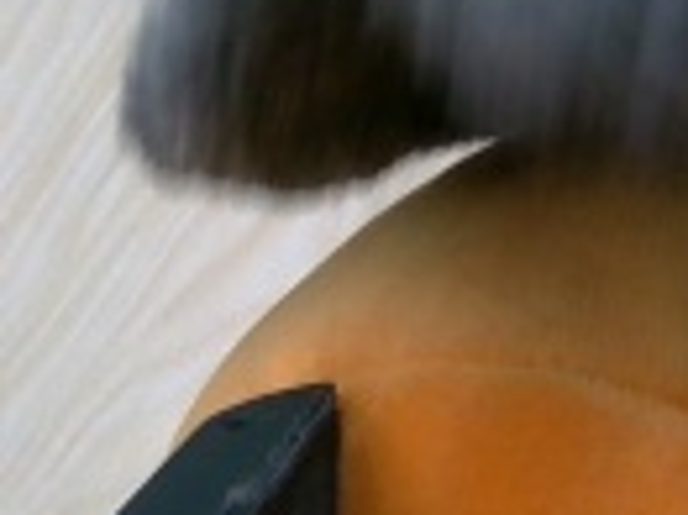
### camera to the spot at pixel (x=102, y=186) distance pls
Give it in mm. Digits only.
327

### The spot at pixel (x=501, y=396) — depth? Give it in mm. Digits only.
89

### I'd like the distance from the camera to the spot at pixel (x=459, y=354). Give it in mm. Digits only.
92

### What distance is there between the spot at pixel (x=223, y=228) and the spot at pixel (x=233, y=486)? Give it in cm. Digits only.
22.4

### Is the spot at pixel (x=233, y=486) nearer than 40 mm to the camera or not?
no

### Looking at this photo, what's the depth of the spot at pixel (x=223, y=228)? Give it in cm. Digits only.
30.2

